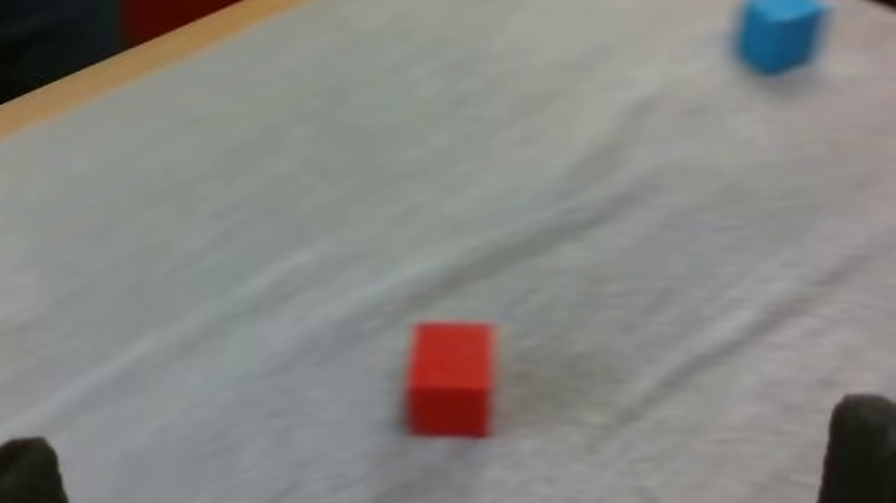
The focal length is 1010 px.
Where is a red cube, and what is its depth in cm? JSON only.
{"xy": [448, 377], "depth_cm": 46.6}
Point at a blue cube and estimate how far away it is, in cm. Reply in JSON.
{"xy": [780, 25], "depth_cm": 65.1}
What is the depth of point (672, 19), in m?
0.734
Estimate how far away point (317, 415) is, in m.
0.504
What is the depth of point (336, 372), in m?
0.523
